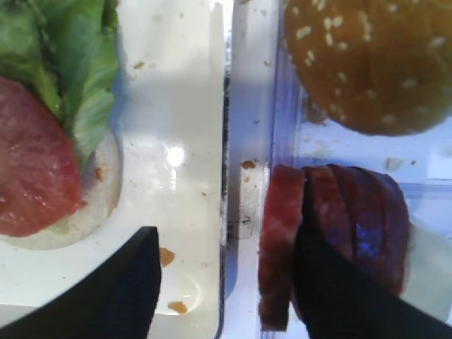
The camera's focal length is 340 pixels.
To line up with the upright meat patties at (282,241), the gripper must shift right.
